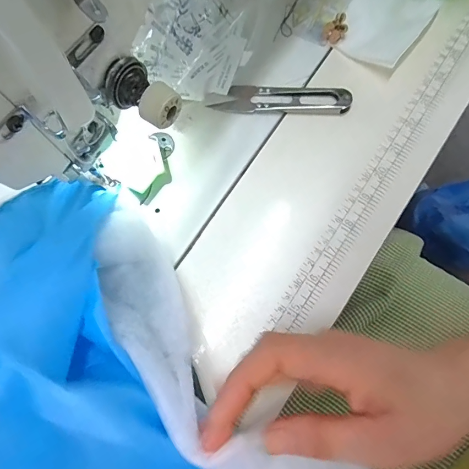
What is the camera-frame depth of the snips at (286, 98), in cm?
30.0
